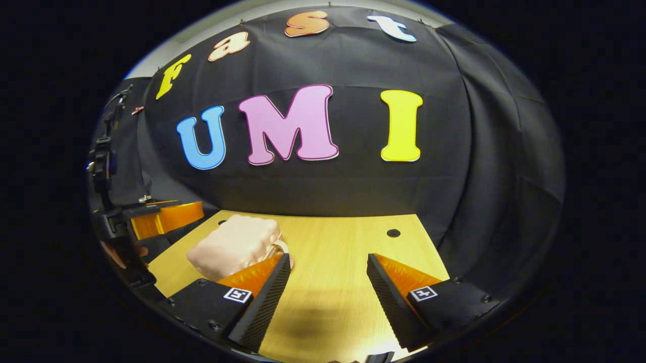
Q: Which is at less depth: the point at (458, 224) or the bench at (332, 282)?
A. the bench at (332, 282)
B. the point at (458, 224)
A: A.
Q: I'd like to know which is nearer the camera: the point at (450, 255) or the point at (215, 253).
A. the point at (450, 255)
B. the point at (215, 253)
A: B.
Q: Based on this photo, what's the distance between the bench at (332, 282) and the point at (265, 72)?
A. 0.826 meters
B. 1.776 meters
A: A.
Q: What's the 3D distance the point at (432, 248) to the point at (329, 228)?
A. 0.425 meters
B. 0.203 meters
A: A.
